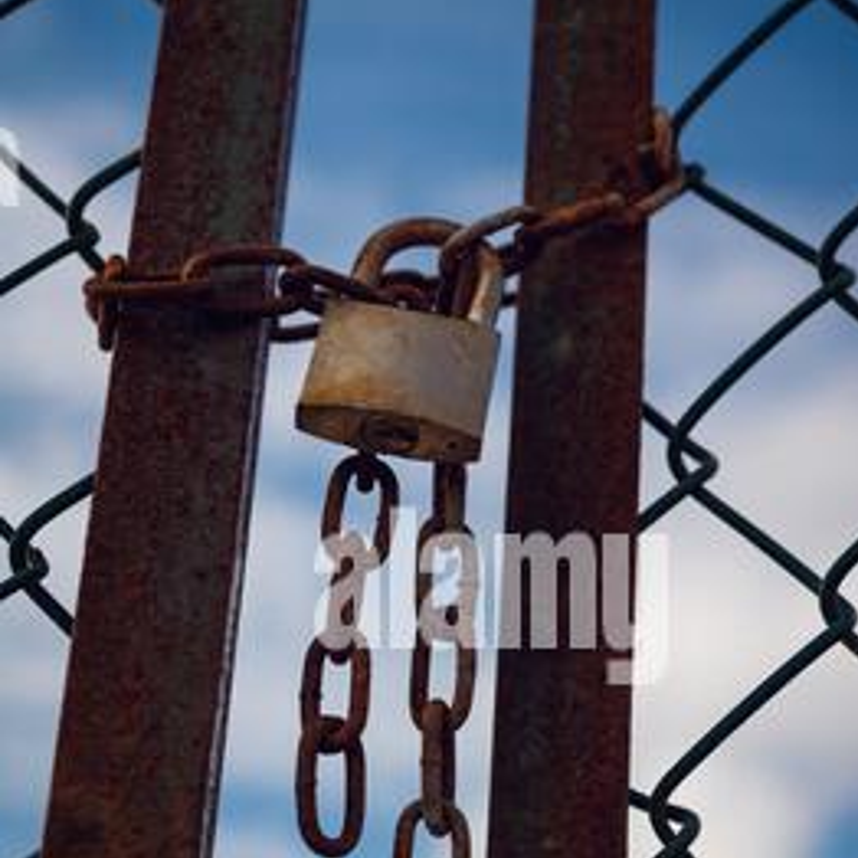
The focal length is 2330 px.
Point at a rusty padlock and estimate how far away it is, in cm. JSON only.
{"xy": [407, 358], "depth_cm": 53.3}
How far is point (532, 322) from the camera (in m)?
0.572
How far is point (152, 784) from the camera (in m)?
0.518
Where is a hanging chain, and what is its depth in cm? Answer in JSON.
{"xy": [355, 555], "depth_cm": 52.1}
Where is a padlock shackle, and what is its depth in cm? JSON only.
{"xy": [437, 237], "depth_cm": 56.2}
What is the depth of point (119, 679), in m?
0.527
